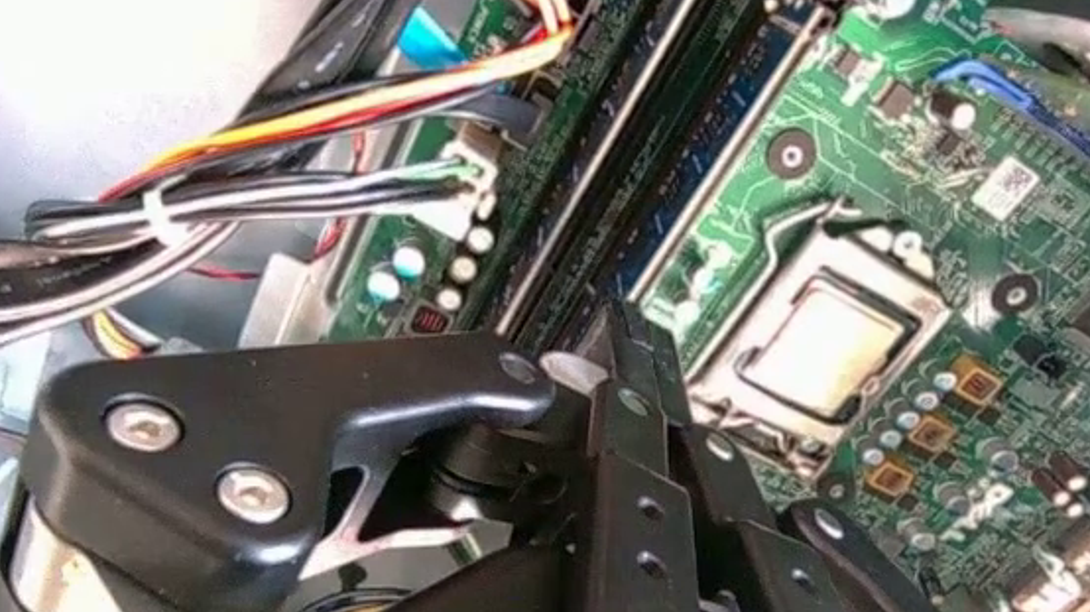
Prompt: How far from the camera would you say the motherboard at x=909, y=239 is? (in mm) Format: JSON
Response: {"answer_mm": 194}

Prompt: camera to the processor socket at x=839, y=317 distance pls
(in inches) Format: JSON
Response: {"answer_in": 8.0}

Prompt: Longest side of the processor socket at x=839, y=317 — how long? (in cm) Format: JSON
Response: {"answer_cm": 7.0}

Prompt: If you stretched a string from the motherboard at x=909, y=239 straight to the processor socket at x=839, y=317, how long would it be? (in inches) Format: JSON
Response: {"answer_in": 1.0}

